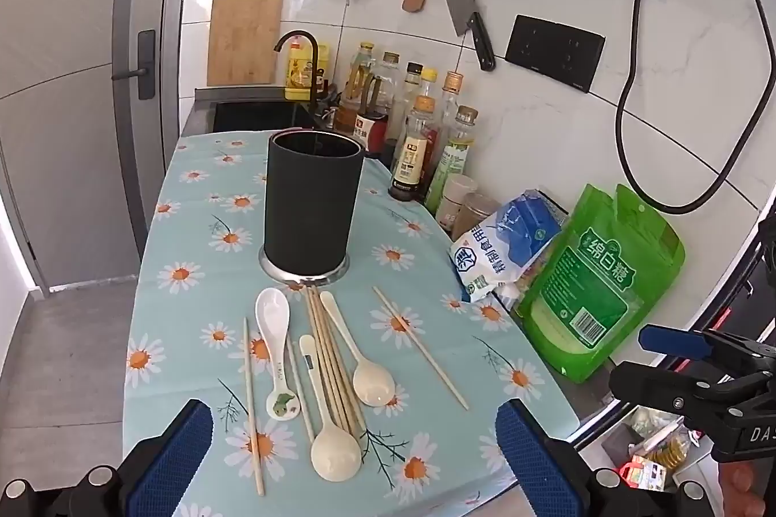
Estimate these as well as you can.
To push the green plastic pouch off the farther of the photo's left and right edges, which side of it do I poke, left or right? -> right
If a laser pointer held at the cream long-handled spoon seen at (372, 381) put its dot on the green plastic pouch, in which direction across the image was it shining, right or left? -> right
